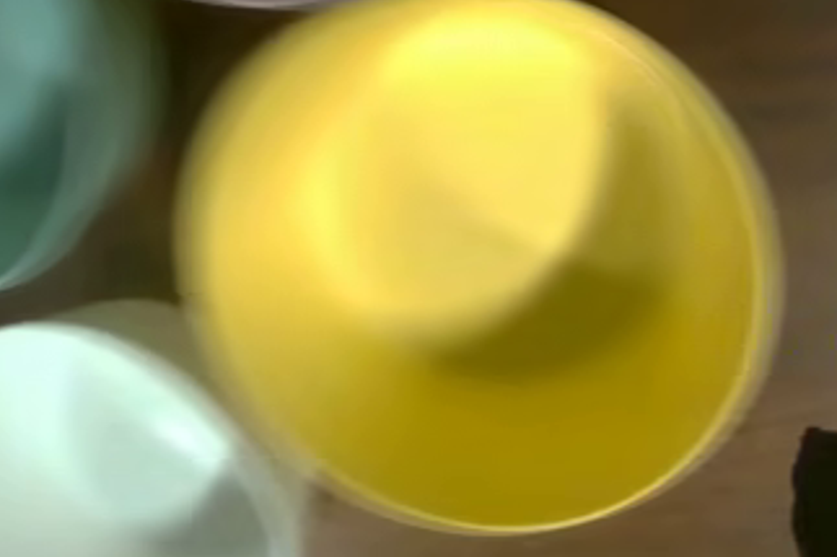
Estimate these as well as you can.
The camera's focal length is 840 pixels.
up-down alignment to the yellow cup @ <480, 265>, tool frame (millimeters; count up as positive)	-40
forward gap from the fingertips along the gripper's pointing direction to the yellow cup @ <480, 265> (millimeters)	116
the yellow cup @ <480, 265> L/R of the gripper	right
